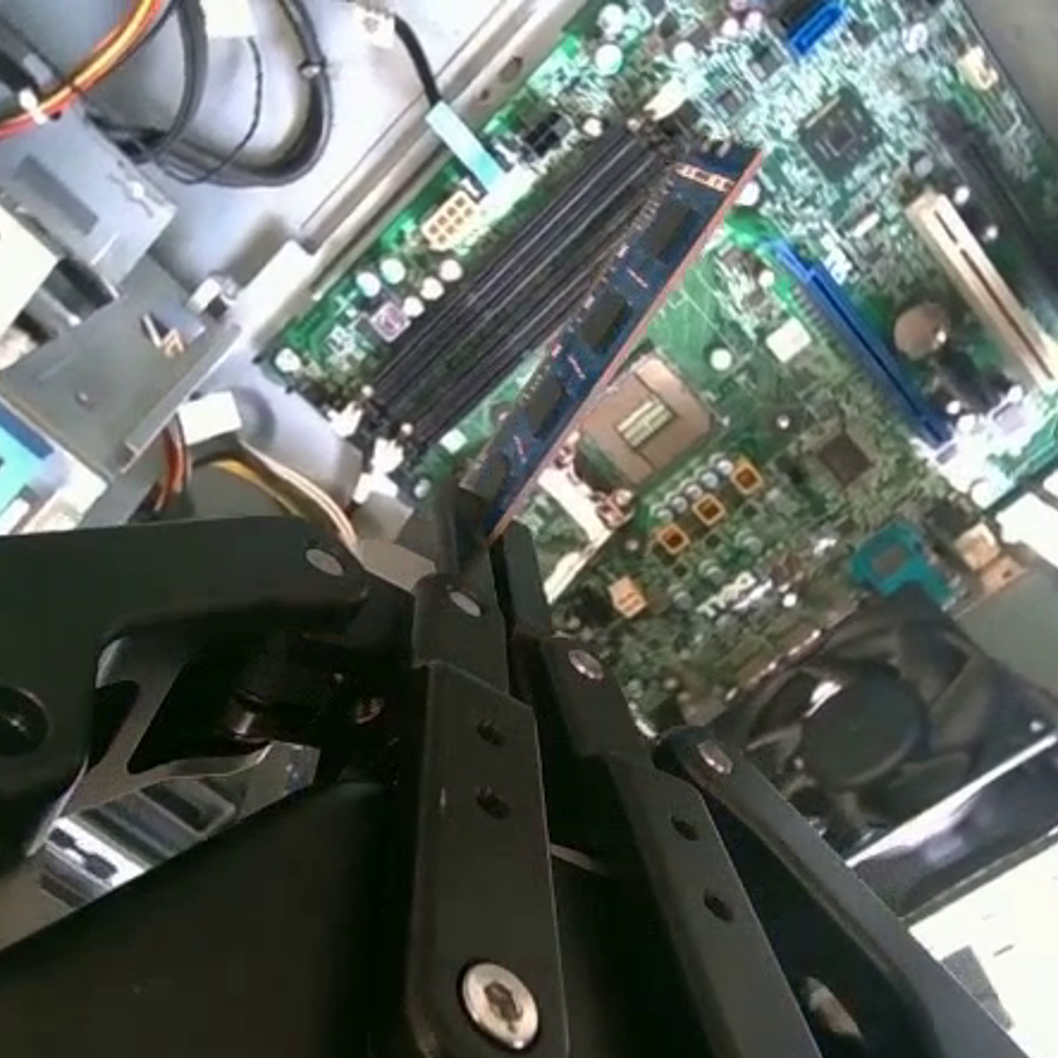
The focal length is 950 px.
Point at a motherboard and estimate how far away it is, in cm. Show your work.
Location: (911, 316)
Endpoints: (518, 93), (995, 542)
Apparent size = √((995 − 518)² + (542 − 93)²) = 655 px
Physical size ≈ 24.2 cm
Distance from the camera = focal length × physical size / apparent size = 950 × 24.2 / 655 = 35.1 cm
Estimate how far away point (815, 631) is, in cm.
40.1
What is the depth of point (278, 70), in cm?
32.1
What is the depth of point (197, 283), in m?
0.353
